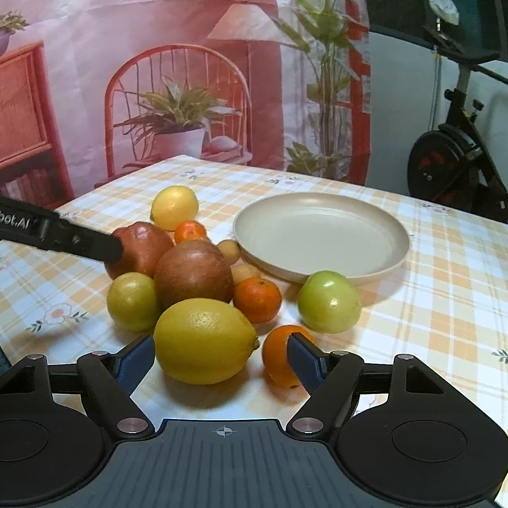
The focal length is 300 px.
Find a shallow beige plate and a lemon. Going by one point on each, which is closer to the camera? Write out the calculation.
Shallow beige plate: pixel (295, 235), depth ≈ 33.6 cm
Lemon: pixel (204, 341), depth ≈ 16.6 cm
Depths: 16.6 < 33.6
Answer: lemon
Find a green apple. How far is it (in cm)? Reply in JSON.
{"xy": [328, 302], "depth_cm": 19.6}
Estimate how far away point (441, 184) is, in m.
1.040
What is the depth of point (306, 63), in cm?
73.8
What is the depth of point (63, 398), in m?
0.163
